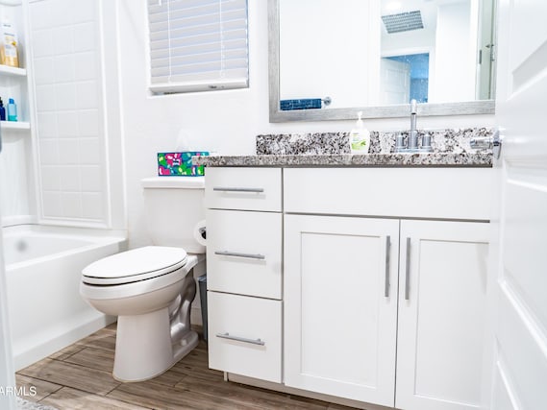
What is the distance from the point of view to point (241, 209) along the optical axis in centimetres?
140

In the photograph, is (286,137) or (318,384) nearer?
(318,384)

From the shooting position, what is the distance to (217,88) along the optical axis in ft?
6.72

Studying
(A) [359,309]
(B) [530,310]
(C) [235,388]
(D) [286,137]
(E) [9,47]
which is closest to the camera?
(B) [530,310]

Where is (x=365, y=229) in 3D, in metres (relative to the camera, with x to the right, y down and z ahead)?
(0.30, 0.08, 1.24)

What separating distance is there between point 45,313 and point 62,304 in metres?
0.10

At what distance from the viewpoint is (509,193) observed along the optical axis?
0.68 meters

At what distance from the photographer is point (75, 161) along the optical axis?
7.72 feet

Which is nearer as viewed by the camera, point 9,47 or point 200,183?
point 200,183

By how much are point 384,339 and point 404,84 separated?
1.06 meters

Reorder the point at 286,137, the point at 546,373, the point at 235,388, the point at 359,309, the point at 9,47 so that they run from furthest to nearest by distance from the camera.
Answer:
the point at 9,47, the point at 286,137, the point at 235,388, the point at 359,309, the point at 546,373

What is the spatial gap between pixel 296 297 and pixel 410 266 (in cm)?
40

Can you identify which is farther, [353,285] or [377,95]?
[377,95]

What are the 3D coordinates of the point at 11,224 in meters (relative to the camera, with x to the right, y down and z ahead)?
(-1.67, 0.12, 2.45)

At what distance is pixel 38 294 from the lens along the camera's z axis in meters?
1.77

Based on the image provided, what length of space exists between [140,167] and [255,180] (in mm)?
1100

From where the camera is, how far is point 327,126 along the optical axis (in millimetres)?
1808

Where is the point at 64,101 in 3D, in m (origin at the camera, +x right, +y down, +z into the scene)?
(-1.26, -0.63, 2.33)

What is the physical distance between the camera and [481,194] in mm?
1118

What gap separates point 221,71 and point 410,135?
1031mm

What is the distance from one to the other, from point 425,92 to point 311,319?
105cm

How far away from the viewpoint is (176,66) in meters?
2.11

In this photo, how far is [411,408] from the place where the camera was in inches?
48.6
